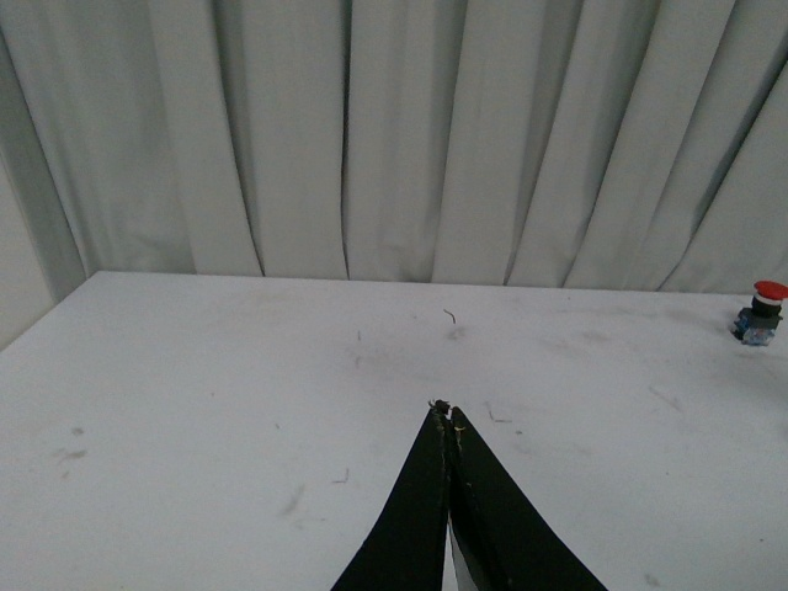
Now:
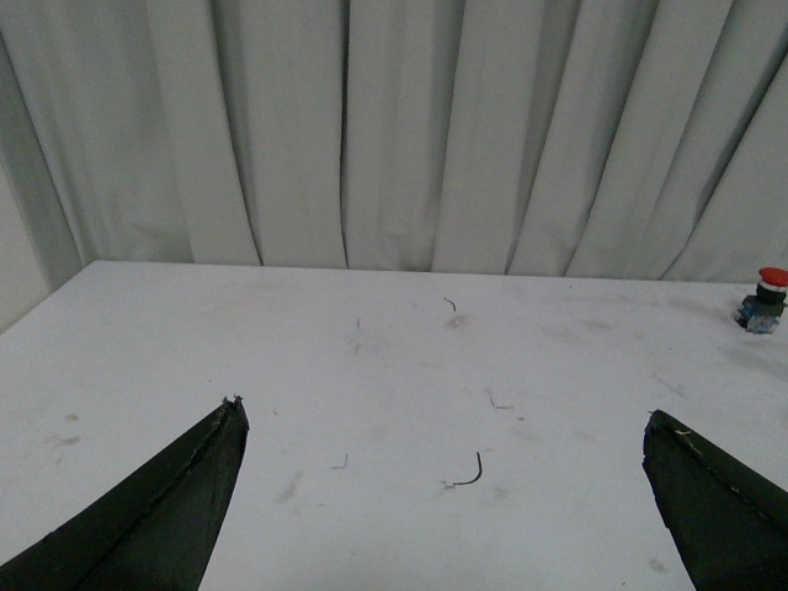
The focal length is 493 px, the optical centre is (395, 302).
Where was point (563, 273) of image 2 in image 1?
[561, 285]
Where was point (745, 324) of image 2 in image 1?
[741, 336]
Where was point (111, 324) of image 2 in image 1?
[115, 335]
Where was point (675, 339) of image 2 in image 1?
[672, 351]
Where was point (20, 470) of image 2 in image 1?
[27, 484]
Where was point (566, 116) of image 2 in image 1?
[565, 131]
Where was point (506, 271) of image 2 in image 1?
[505, 282]
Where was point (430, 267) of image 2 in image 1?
[430, 278]
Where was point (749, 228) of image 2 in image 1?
[745, 240]
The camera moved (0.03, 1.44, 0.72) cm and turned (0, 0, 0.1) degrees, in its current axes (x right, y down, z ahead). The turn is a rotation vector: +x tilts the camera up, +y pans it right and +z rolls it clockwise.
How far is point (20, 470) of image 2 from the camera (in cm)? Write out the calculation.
Match in image 1: (27, 484)
Lens distortion: small
With the camera's turn undone = (27, 484) rotated by (0, 0, -0.1) degrees = (27, 485)
Shift in y = 485 - 470 = 15 px
Pixels from centre = 485 - 302 = 183 px
Depth = (focal length * move down - pixels from centre * move ahead) / shift = (493 * 1.44 - 183 * 0.72) / 15 = (709.92 - 131.76) / 15 = 578.16 / 15 = 38.5 cm
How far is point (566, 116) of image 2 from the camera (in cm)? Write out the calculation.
Match in image 1: (565, 131)
Lens distortion: small
With the camera's turn undone = (565, 131) rotated by (0, 0, -0.1) degrees = (565, 131)
Shift in y = 131 - 116 = 15 px
Pixels from centre = 131 - 302 = -171 px
Depth = (focal length * move down - pixels from centre * move ahead) / shift = (493 * 1.44 - (-171) * 0.72) / 15 = (709.92 - (-123.12)) / 15 = 833.04 / 15 = 55.5 cm
